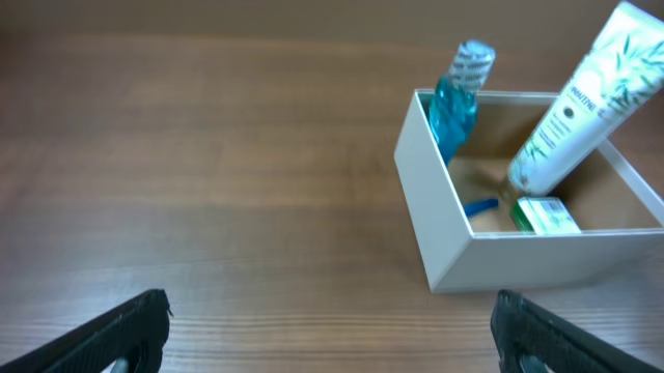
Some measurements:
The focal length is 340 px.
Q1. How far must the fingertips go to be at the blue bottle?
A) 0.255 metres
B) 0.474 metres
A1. A

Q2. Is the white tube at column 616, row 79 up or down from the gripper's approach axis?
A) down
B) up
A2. B

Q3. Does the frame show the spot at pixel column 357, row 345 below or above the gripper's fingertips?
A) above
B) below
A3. B

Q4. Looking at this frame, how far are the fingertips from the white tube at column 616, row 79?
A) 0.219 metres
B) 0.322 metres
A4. B

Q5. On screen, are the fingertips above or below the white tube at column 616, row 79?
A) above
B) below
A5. B

